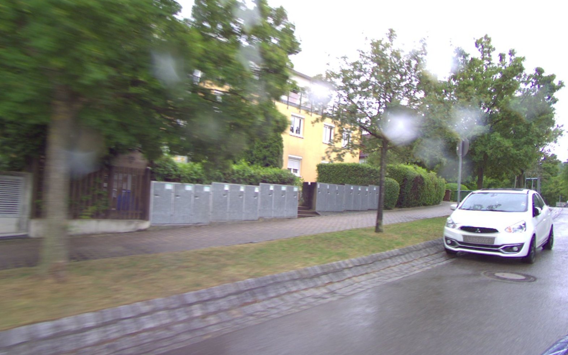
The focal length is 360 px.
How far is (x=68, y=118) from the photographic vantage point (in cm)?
417

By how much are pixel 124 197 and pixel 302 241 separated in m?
5.13

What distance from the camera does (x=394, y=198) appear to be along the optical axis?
19.6 meters

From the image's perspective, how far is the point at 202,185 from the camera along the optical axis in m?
11.2

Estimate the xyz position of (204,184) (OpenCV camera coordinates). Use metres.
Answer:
(-2.53, 0.20, 11.20)

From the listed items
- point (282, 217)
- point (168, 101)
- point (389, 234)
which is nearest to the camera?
point (168, 101)

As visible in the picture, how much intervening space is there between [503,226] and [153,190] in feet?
27.9

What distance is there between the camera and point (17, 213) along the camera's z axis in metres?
7.67

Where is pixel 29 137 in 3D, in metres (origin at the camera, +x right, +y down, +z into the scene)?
(-5.72, -0.86, 7.66)

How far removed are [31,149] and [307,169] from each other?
1893 cm

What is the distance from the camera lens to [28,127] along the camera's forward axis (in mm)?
4220

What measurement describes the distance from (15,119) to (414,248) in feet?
24.6

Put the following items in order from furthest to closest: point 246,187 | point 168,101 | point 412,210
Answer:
point 412,210
point 246,187
point 168,101

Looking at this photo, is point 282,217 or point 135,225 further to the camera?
point 282,217

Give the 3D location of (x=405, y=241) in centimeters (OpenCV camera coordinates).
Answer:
(279, 143, 853)

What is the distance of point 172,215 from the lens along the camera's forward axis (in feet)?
34.1

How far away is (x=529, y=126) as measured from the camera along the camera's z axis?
13.9 metres

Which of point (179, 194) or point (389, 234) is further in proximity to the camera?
point (179, 194)

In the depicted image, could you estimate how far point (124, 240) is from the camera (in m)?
8.01

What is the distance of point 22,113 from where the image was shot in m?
4.29

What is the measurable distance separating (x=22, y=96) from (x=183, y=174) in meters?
7.22

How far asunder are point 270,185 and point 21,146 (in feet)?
25.5

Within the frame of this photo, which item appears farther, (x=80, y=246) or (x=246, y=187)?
(x=246, y=187)
